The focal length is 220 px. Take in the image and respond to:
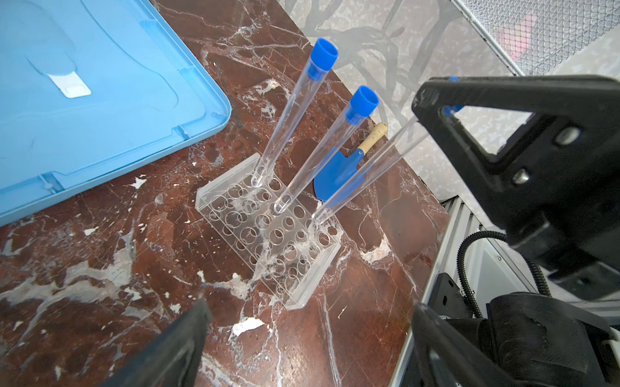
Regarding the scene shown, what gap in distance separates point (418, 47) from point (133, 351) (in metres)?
0.56

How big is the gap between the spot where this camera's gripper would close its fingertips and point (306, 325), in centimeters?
14.7

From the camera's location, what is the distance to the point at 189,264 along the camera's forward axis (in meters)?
0.20

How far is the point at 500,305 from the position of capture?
214mm

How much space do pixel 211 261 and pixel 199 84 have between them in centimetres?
20.5

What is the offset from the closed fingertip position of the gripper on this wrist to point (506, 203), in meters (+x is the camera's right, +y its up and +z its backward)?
(0.100, 0.046, -0.014)

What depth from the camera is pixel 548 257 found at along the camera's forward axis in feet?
0.32

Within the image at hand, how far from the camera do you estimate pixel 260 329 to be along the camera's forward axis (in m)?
0.20

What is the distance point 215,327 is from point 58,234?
0.14 meters

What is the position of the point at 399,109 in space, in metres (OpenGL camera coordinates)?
(0.203, 0.174, -0.489)

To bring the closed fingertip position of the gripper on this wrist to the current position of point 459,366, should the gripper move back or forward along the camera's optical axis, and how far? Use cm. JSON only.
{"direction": "back", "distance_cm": 2.9}

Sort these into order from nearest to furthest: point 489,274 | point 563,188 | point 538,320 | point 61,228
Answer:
point 563,188
point 61,228
point 538,320
point 489,274

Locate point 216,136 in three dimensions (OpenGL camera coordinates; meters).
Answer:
(-0.111, 0.063, -0.261)

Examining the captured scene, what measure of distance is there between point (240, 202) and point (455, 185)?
1.552 ft

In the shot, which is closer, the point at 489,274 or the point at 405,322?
the point at 405,322

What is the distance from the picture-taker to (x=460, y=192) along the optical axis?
1.596 feet

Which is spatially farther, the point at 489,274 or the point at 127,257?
the point at 489,274

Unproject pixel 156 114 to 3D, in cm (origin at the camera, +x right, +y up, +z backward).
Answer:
(-16.3, 7.9, -23.2)

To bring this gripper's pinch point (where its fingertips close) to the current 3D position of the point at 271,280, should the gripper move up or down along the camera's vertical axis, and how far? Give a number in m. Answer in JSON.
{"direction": "down", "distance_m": 0.033}

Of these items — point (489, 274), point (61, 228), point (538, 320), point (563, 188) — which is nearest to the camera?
point (563, 188)

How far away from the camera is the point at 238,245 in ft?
0.72

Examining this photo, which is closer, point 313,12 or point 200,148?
point 200,148

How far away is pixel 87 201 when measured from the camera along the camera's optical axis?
0.586 ft

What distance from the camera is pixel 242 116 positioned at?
0.964ft

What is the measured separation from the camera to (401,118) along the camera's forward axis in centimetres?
49.4

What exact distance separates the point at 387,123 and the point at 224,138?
1.287 feet

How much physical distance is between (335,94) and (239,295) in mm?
372
